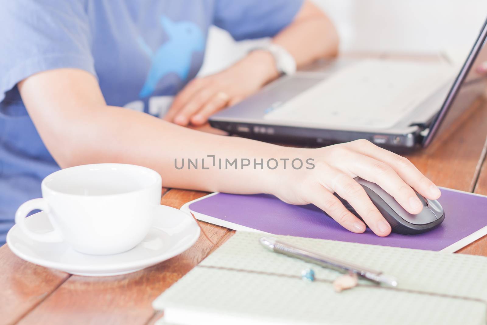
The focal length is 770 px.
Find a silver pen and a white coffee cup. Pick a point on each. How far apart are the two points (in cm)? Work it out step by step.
Silver pen: pixel (324, 260), depth ≈ 55.0 cm
White coffee cup: pixel (97, 206), depth ≈ 55.3 cm
Gap in the image plane ≈ 16.7 cm
Depth gap = 55.3 − 55.0 = 0.3 cm
Distance = √(gap in the image plane² + depth gap²) = √(16.7² + 0.3²) = 16.7 cm
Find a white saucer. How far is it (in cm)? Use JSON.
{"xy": [135, 259], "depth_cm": 57.9}
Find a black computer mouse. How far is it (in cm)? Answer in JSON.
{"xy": [399, 212], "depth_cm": 63.6}
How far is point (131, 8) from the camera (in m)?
1.05
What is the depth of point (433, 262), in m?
0.56
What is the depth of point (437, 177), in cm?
79.2
